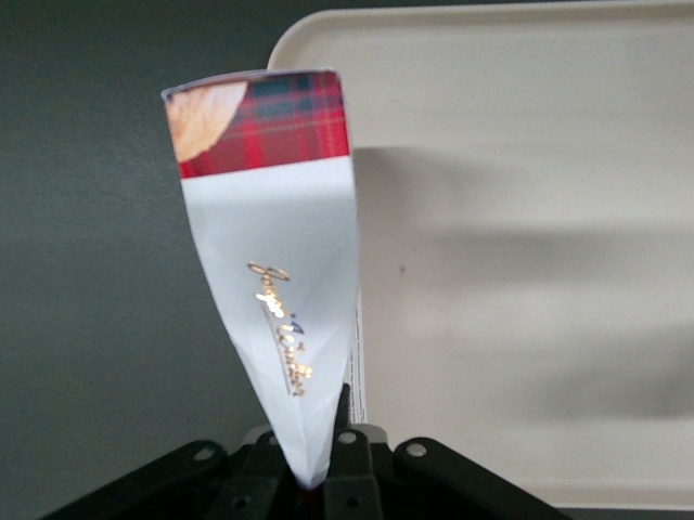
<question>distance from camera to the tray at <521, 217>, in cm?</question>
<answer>22.0</answer>
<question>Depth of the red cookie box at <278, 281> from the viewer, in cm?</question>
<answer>10.0</answer>
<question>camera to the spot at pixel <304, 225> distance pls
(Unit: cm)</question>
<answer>9.9</answer>
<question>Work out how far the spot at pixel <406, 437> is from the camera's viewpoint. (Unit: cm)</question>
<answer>24.2</answer>
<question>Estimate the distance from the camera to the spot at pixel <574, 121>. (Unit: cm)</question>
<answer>21.0</answer>
